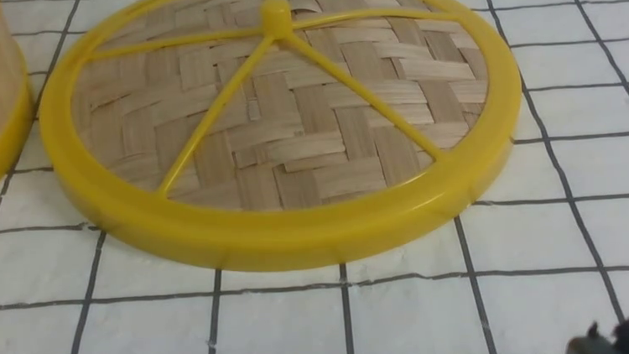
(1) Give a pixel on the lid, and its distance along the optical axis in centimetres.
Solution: 278,110, 32.2 centimetres
